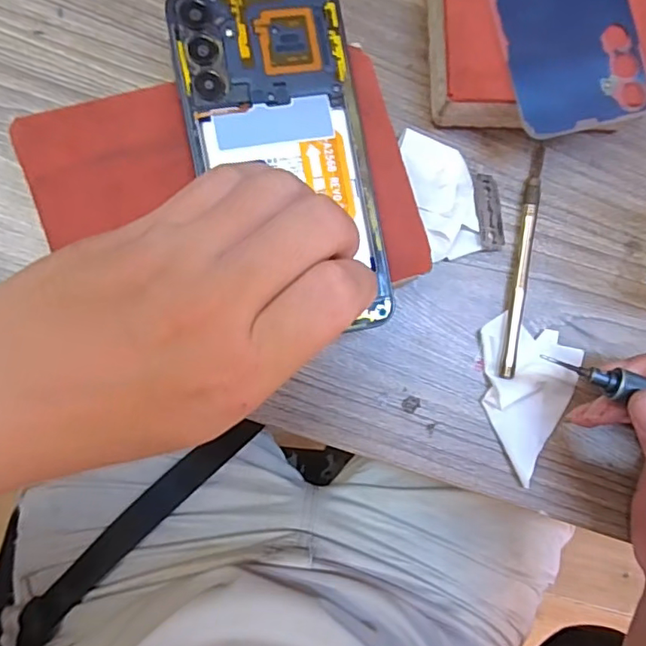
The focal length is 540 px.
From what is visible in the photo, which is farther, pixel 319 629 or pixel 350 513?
pixel 350 513

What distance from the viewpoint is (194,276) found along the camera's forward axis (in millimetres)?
184

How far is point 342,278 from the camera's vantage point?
0.594 ft

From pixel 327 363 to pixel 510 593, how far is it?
0.990 feet

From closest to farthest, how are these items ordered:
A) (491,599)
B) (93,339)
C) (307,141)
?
(93,339)
(307,141)
(491,599)

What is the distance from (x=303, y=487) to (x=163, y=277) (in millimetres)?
333

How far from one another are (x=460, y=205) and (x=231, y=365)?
0.167 m

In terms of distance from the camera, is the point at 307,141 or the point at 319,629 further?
the point at 319,629

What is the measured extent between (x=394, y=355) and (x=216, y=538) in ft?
0.761

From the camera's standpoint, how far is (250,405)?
0.619 feet

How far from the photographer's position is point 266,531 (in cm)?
43.7

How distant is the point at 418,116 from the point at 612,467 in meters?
0.228

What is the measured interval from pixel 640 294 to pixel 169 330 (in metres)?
0.264

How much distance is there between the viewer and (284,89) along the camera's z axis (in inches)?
9.86

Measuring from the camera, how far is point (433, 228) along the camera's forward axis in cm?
28.9

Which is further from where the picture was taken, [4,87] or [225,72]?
[4,87]

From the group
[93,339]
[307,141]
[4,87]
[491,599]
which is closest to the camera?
[93,339]

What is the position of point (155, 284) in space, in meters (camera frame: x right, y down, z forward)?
(-0.052, -0.012, 0.184)

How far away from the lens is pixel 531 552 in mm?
440

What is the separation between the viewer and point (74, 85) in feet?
0.968

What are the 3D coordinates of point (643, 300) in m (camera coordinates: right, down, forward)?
(0.190, -0.013, 0.300)

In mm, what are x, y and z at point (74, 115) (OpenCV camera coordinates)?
(-105, -90, 255)

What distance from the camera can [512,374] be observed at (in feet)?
0.944
